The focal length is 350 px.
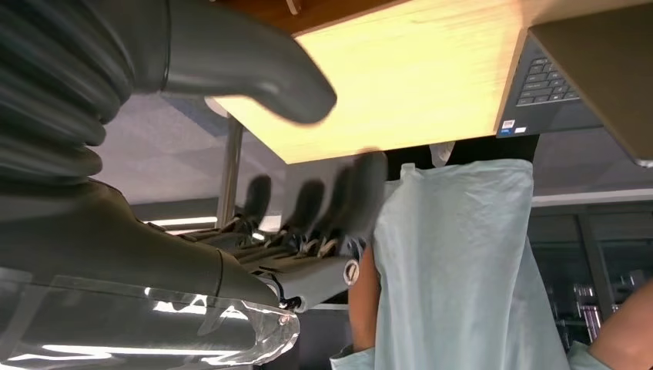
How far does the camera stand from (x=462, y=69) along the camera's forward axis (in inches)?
17.64

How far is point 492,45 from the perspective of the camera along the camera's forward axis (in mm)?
406

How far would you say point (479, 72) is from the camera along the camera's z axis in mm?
453

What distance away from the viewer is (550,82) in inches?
17.94
